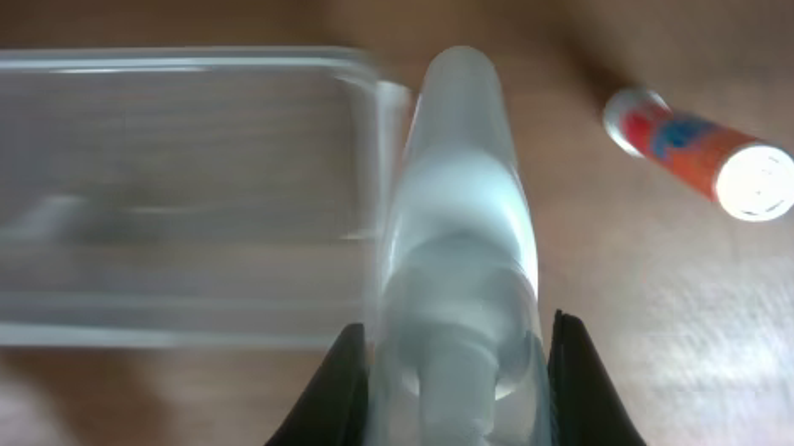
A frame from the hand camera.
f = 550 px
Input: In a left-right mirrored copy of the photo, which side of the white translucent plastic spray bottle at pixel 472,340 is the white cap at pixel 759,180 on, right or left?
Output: Left.
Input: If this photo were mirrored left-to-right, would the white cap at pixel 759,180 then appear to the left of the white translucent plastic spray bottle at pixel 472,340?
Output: Yes.
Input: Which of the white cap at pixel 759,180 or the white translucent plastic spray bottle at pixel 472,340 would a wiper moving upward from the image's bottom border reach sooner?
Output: The white translucent plastic spray bottle.
